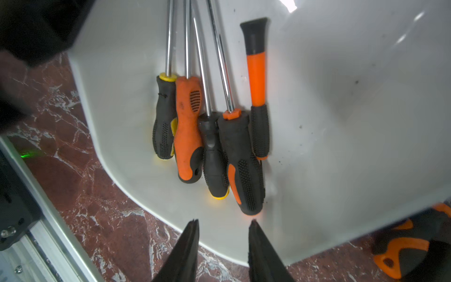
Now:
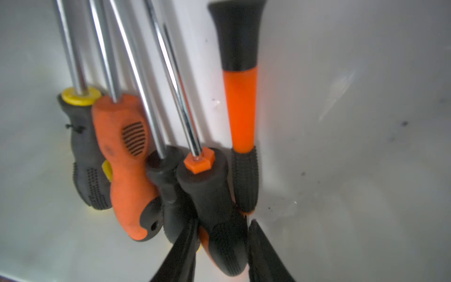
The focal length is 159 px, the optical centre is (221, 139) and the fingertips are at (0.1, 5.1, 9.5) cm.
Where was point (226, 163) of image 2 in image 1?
[248, 115]
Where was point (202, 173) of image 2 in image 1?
[233, 119]
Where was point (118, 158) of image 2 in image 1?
[185, 111]
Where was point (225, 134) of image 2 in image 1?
[247, 99]
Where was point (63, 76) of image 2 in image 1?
[159, 67]
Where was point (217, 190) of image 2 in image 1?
[242, 130]
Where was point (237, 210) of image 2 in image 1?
[255, 156]
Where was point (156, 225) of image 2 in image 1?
[198, 171]
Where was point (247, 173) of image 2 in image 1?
[261, 121]
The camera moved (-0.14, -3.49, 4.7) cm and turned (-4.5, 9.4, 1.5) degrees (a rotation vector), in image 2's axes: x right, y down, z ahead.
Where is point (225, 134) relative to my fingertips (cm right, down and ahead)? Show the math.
In image 1: (247, 99)
Lens distortion: small, but non-square pixels can throw off triangulation
Estimated depth ≈ 8.3 cm
Right of the camera = (x − centre x) × depth / focal length = (225 − 221) × 8.3 / 159 = 0.2 cm
Down from the camera = (y − centre y) × depth / focal length = (134 − 139) × 8.3 / 159 = -0.3 cm
From the fingertips = (right, down, depth) − fingertips = (0.2, -0.3, 8.3) − (0.1, 5.1, 9.5) = (0.1, -5.4, -1.2) cm
Between the fingers? no
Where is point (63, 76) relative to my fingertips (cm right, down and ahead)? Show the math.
In image 1: (159, 67)
Lens distortion: small
Corrected for the turn = (159, 67) rotated by (4.5, -9.4, -1.5) degrees = (121, 46)
Disparity in x = 121 − 63 = 58 px
Pixels from centre = 121 − 221 = -100 px
Depth = (focal length × move right − pixels from centre × move ahead) / disparity = (159 × (-0.14) − (-100) × 4.7) / 58 = (-22.26 − (-470)) / 58 = 447.74 / 58 = 7.7 cm
Right of the camera ≈ -7.7 cm
Down from the camera ≈ -2.8 cm
From the fingertips = (right, down, depth) − fingertips = (-7.7, -2.8, 7.7) − (0.1, 5.1, 9.5) = (-7.8, -7.9, -1.8) cm
Between the fingers? no
